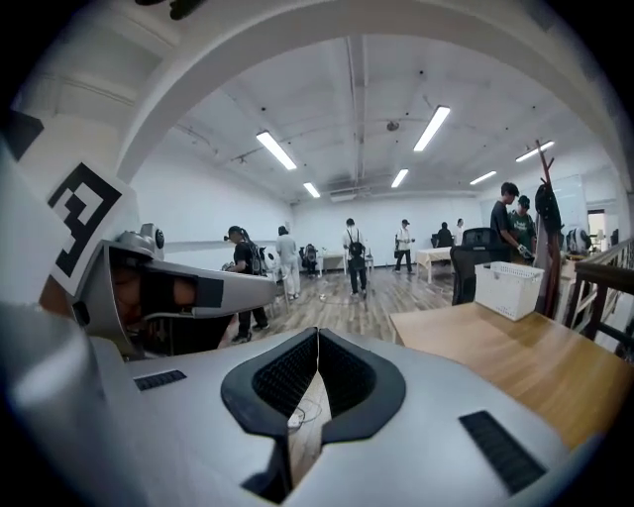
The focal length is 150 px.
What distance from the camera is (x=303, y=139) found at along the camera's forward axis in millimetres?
2764

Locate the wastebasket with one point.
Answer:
[509, 288]

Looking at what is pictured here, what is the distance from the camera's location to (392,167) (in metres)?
4.436

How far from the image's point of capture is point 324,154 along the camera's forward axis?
3.448 metres

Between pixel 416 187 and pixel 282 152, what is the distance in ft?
17.286

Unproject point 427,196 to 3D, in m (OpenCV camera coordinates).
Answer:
(4.366, -2.335, 4.989)

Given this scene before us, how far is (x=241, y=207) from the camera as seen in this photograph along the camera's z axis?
3.346m

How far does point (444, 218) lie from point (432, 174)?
5.917 feet

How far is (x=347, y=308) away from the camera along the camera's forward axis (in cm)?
261.4

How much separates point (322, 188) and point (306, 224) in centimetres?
151.3

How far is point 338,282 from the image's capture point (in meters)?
4.419

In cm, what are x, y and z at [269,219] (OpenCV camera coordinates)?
(-152.0, -112.0, 452.0)

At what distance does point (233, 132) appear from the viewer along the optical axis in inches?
80.31

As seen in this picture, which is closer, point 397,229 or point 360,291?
point 360,291

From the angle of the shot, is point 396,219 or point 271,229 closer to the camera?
point 271,229

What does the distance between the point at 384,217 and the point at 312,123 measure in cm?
432.5

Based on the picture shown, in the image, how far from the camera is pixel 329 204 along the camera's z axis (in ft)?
18.710

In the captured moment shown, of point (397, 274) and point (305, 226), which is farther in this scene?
point (305, 226)
